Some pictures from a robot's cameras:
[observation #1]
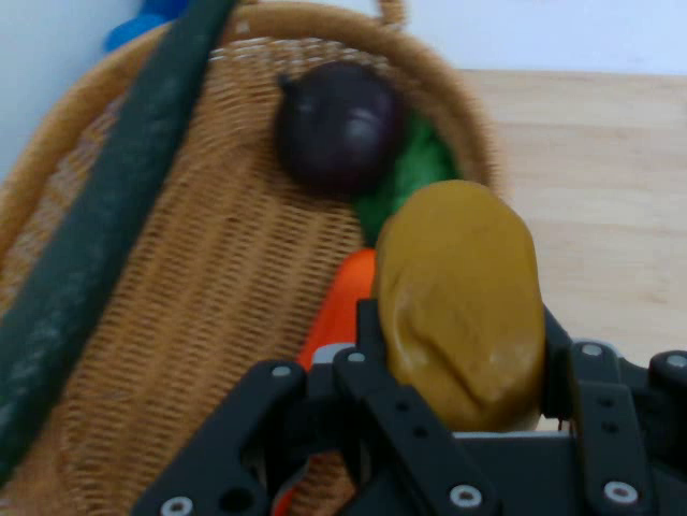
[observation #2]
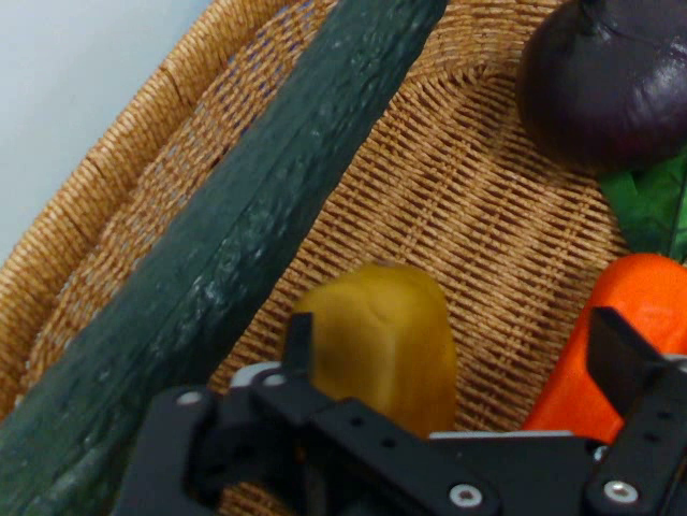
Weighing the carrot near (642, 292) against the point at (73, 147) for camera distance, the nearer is the carrot near (642, 292).
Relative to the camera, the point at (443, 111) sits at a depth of 32.7 cm.
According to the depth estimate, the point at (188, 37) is 29.5 cm from the camera.
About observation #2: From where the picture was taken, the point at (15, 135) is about 30.6 cm away.
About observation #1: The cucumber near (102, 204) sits 33.2 cm from the camera.
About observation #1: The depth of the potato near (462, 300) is 16.2 cm.
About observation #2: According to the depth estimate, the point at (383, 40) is 23.8 cm from the camera.
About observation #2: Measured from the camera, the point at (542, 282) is 28.1 cm away.
